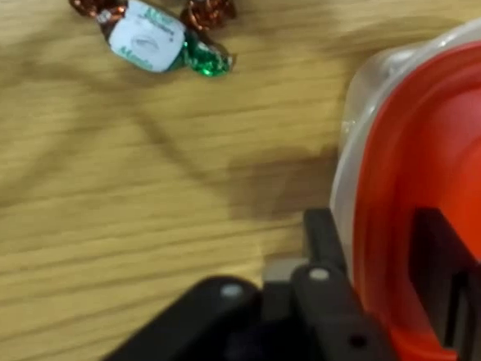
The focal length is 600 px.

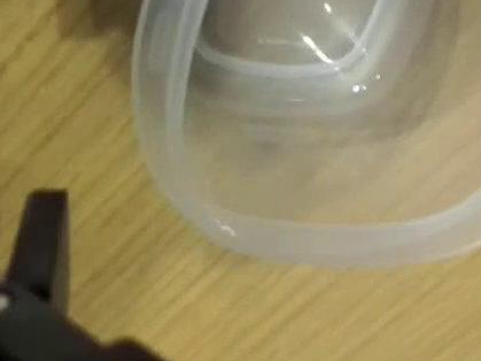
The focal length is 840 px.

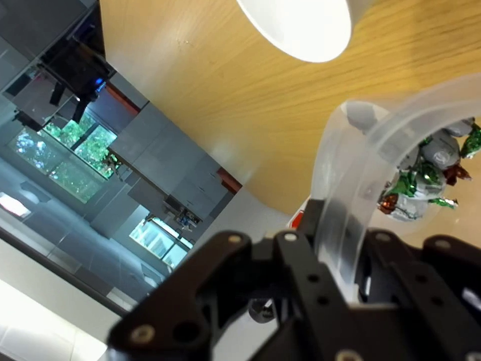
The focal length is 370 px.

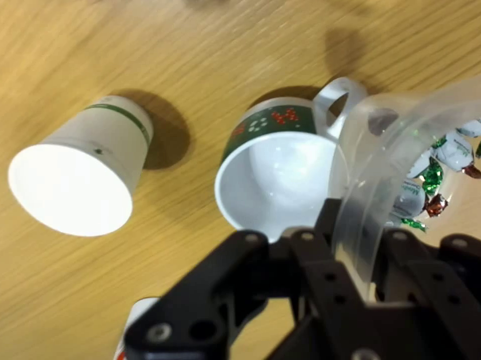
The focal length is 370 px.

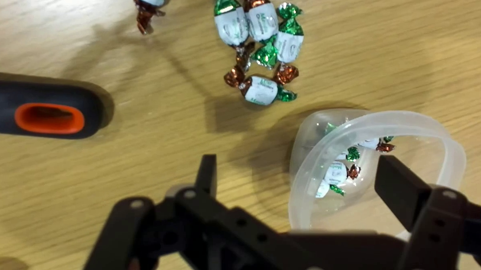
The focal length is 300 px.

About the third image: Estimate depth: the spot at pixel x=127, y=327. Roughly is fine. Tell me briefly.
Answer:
Around 9 centimetres.
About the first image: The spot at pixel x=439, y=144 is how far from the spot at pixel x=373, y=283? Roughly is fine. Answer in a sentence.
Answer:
It's about 5 centimetres.
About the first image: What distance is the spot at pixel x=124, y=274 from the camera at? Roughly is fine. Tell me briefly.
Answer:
Close to 25 centimetres.
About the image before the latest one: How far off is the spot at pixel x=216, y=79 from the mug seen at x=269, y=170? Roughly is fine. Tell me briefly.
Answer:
Approximately 10 centimetres.
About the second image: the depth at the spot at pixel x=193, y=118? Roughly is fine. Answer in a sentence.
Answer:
It's roughly 28 centimetres from the lens.
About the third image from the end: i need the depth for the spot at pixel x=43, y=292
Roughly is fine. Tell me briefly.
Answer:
227 centimetres.
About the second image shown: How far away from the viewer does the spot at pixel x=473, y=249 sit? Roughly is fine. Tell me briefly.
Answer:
Estimated at 35 centimetres.
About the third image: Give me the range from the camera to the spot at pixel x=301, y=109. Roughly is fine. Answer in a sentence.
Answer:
It's roughly 58 centimetres from the lens.
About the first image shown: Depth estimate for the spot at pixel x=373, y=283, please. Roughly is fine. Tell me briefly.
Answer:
Somewhere near 18 centimetres.
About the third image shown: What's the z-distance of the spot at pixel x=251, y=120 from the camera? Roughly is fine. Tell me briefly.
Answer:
Estimated at 80 centimetres.
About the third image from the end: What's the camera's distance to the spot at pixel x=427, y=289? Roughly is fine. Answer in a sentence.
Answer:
I'd estimate 9 centimetres.
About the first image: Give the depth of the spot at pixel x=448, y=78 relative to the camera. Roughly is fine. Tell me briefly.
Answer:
15 centimetres, roughly.
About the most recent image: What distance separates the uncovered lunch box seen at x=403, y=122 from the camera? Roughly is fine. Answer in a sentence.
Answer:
It's roughly 19 centimetres from the lens.
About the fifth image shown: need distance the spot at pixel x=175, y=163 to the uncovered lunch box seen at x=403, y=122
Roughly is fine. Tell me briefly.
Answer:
About 17 centimetres.
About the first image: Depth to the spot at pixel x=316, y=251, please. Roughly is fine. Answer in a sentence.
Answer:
The camera is 14 centimetres from the spot at pixel x=316, y=251.
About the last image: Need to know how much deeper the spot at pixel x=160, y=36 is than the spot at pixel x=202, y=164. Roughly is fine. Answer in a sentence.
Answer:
The spot at pixel x=160, y=36 is farther by 6 centimetres.
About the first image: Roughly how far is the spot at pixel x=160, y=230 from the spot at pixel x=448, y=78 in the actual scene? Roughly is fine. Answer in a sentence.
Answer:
I get 13 centimetres.
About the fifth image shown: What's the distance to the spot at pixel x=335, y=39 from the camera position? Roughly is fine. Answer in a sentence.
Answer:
I'd estimate 22 centimetres.
